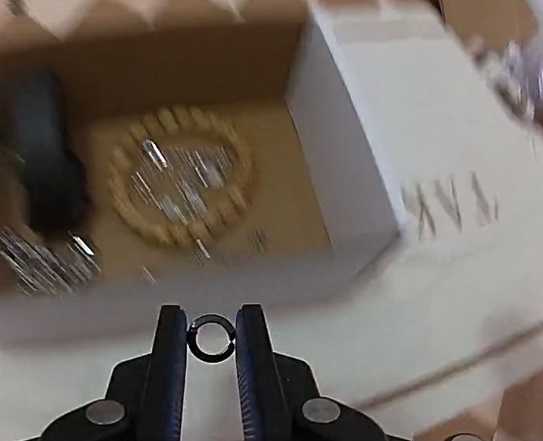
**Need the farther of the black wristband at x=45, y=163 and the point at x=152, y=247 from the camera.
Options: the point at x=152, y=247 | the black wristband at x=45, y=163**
the point at x=152, y=247

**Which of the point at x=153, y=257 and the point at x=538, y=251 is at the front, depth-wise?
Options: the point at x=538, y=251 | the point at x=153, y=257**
the point at x=153, y=257

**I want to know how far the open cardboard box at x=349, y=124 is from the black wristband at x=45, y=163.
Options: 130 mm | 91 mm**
130 mm

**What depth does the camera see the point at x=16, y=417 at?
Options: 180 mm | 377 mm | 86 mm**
180 mm

